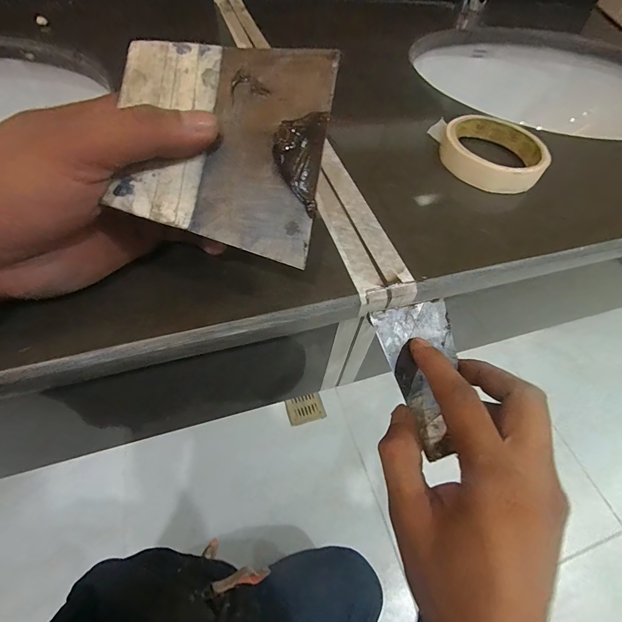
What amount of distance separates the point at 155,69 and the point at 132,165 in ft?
0.17

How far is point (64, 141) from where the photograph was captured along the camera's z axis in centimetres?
12.5

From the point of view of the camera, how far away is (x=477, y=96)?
0.65 meters

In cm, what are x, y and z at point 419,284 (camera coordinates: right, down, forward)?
(7.1, -1.7, 21.1)

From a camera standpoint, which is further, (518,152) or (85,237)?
(518,152)

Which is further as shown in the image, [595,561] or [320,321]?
[595,561]

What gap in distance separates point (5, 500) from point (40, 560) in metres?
0.15

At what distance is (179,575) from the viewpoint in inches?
13.41

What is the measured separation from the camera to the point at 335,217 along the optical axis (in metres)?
0.24

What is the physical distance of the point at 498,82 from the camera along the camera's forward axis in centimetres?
62.2

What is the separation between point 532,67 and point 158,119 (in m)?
0.75

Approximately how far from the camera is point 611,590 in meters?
0.73

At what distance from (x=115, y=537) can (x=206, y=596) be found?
0.64 m

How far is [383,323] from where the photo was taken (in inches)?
8.13

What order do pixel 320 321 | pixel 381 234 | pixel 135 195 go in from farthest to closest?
pixel 381 234
pixel 320 321
pixel 135 195

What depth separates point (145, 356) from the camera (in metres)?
0.18

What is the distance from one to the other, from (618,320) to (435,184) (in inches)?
51.15

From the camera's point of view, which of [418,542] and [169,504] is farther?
[169,504]

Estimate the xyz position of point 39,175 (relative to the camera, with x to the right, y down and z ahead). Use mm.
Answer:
(-104, -52, 125)

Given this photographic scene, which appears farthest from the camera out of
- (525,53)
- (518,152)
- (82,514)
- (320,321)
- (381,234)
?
(82,514)

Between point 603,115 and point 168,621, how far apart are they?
0.92 m

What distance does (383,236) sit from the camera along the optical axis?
0.761 ft

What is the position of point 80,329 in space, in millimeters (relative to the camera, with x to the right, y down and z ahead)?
(-136, 11, 192)
